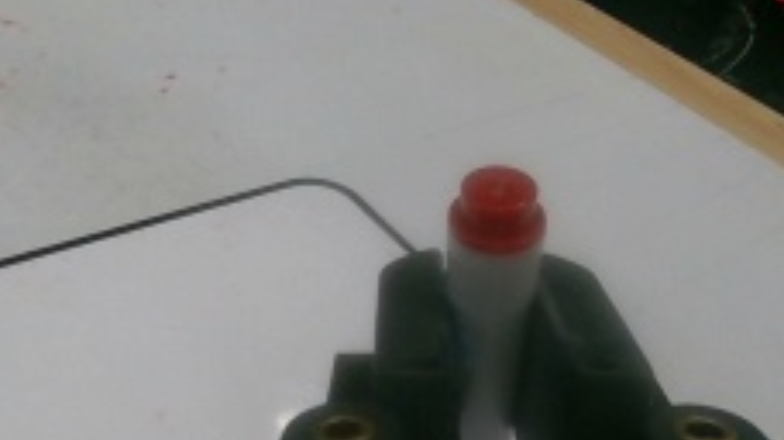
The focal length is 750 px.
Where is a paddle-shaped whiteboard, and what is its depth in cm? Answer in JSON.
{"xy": [118, 383], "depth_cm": 19.9}
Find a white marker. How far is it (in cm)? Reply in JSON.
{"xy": [483, 400], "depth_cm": 9.7}
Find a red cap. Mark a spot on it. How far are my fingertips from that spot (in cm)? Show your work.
Where the fingertips would meet: pixel (477, 338), depth ≈ 11.2 cm
Red cap: pixel (496, 211), depth ≈ 8.4 cm
Ahead = object depth − fingertip depth = 8.4 − 11.2 = -2.8 cm
Right of the fingertips ≈ 0.0 cm
Down from the fingertips ≈ -1.6 cm
Distance = √(ahead² + right² + down²) = √((-2.8)² + 0.0² + (-1.6)²) = 3.2 cm
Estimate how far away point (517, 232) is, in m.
0.085
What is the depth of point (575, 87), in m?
0.385
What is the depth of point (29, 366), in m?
0.197
